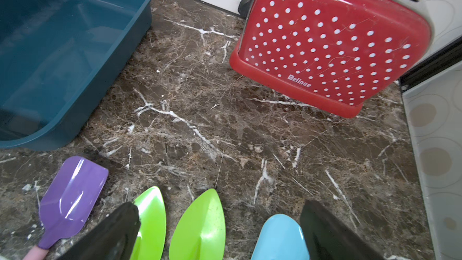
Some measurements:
So is the red dotted toaster seen at 333,37 left of the fingers, or right of them? right
Which way, up or down in its own camera frame, should the end effector shift to point directly at the red dotted toaster seen at 333,37? up
State the lateral offset of the blue shovel seen at 281,250 with respect to the gripper tips. Measure in millimetres. Count right as positive. 81
What advance is still needed to bring the fingertips level with the blue shovel seen at 281,250? Measure in millimetres. 71
